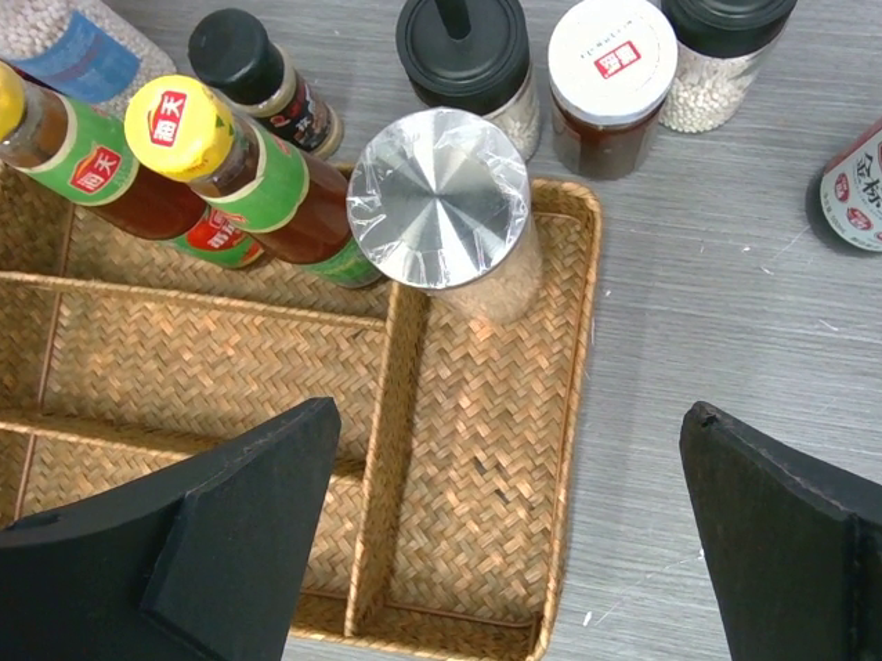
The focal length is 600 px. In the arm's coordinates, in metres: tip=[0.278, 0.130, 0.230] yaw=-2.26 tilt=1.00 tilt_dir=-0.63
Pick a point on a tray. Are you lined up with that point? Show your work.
Tray: at (490, 458)
Where the gripper would land, going straight down: (545, 412)
Error right in the picture: about -0.034 m
Error up in the picture: about -0.028 m
Picture right, in the arm's axes = (cos(yaw), sin(yaw)) = (cos(-2.26), sin(-2.26)) = (-0.636, -0.772)
Picture up, in the arm's axes = (-sin(yaw), cos(yaw)) = (0.772, -0.636)
Move = error right * picture right + error up * picture up = -0.034 * (-0.636, -0.772) + (-0.028) * (0.772, -0.636) = (0.000, 0.044) m
Goal = tip + move = (0.278, 0.130) + (0.000, 0.044) = (0.278, 0.174) m
Distance to move = sqrt(0.000^2 + 0.044^2) = 0.044 m
Lined up (within 0.02 m)? 0.044 >= 0.02, so no
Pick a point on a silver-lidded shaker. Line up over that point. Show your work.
Silver-lidded shaker: at (441, 201)
Where the gripper would land, going straight down: (545, 412)
Error right in the picture: about -0.030 m
Error up in the picture: about 0.077 m
Picture right, in the arm's axes = (cos(yaw), sin(yaw)) = (cos(-2.26), sin(-2.26)) = (-0.636, -0.772)
Picture up, in the arm's axes = (-sin(yaw), cos(yaw)) = (0.772, -0.636)
Move = error right * picture right + error up * picture up = -0.030 * (-0.636, -0.772) + 0.077 * (0.772, -0.636) = (0.079, -0.026) m
Goal = tip + move = (0.278, 0.130) + (0.079, -0.026) = (0.357, 0.104) m
Distance to move = sqrt(0.079^2 + (-0.026)^2) = 0.083 m
Lined up before moving (within 0.02 m)? 0.083 >= 0.02, so no
